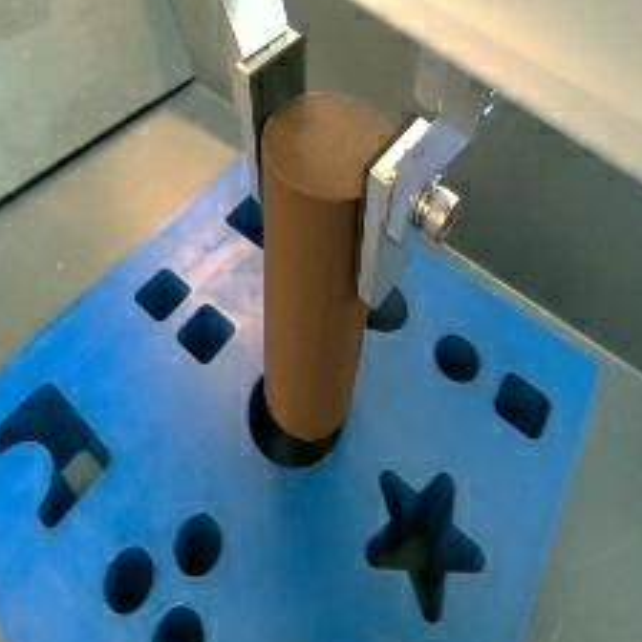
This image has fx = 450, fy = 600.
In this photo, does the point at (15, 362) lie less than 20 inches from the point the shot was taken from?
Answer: Yes.
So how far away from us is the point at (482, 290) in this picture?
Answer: 9.6 inches.
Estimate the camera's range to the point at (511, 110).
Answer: 11.1 inches.
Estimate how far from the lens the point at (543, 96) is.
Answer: 2.9 inches.
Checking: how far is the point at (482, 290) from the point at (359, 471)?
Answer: 4.3 inches.
